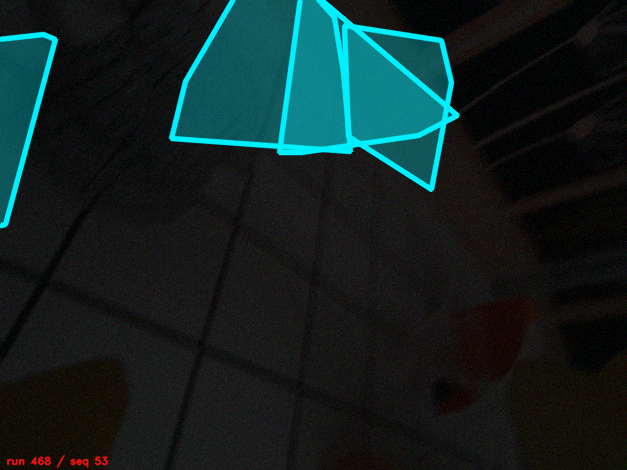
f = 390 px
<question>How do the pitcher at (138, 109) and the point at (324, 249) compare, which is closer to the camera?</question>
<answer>pitcher at (138, 109)</answer>
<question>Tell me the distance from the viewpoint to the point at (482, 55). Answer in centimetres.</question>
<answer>47.9</answer>
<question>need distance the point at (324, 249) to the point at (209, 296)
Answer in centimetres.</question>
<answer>15.5</answer>
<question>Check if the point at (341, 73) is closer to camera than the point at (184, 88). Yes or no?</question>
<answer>no</answer>
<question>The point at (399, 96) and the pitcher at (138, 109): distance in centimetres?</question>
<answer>44.2</answer>
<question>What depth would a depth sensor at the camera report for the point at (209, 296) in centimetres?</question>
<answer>26.8</answer>
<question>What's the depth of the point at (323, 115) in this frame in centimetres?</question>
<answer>47.4</answer>
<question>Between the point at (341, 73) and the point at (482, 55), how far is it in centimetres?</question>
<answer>17.8</answer>
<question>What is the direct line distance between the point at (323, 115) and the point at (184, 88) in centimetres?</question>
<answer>25.2</answer>
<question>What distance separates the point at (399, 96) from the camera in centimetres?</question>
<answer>53.8</answer>
